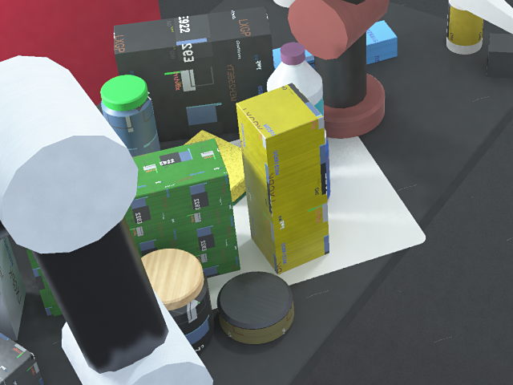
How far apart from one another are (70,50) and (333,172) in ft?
2.190

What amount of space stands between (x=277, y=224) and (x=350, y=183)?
0.633ft

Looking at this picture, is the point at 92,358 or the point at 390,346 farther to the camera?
the point at 390,346

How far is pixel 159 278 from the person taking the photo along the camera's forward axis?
1.141m

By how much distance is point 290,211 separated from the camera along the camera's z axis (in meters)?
1.203

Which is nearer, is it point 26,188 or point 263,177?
point 26,188

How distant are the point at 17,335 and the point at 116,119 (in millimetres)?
292

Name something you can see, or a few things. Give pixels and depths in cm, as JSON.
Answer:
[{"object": "box", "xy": [198, 67], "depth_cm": 137.8}]

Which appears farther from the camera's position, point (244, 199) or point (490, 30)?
point (490, 30)

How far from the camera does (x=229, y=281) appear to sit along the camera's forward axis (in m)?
1.211

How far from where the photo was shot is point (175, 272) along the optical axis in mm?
1146

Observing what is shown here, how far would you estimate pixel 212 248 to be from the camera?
1.234 m

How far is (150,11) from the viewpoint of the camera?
2.003m

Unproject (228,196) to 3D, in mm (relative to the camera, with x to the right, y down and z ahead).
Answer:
(-32, 5, 1188)

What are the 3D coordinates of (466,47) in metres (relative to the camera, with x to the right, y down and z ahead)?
(0.302, -0.208, 1.540)

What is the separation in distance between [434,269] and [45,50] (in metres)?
1.036

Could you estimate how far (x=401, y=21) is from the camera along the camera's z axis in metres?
1.621

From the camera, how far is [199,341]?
117.1 cm
